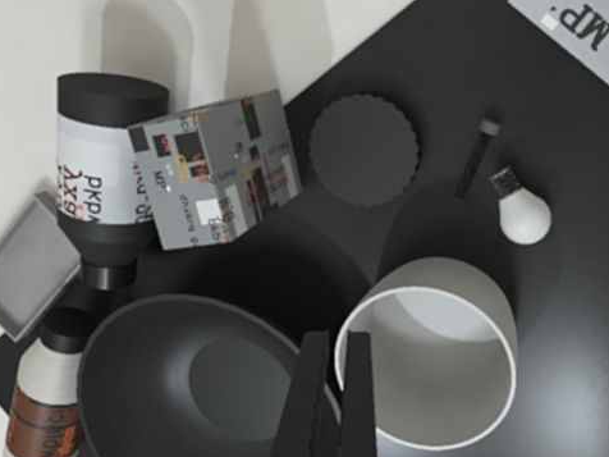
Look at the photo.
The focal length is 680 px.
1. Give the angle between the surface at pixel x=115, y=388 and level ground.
56 degrees
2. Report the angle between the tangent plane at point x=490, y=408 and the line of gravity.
2 degrees
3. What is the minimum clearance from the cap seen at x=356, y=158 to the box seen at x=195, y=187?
13 mm
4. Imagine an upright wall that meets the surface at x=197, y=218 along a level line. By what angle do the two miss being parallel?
90 degrees
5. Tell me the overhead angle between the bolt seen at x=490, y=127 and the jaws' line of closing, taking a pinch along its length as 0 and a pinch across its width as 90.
69 degrees
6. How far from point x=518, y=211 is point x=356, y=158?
83 mm
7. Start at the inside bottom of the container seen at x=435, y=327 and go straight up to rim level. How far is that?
50 mm
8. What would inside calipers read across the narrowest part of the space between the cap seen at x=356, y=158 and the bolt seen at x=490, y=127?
21 mm
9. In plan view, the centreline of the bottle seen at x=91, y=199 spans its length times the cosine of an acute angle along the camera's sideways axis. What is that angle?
81 degrees
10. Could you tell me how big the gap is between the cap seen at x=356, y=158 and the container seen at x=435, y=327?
34 mm
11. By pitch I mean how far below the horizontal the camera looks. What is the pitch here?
63 degrees
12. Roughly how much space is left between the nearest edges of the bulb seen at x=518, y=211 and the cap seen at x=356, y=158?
34 mm
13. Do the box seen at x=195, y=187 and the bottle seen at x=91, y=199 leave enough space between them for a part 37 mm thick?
no
